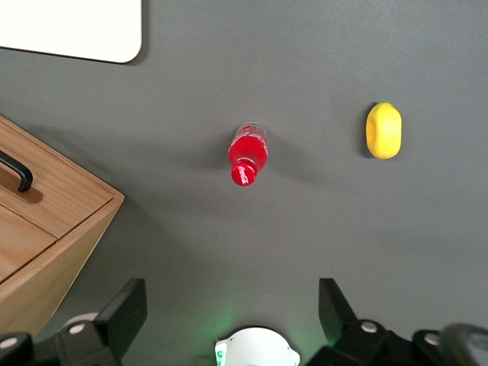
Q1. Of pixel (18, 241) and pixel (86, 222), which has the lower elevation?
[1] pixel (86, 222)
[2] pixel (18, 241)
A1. 1

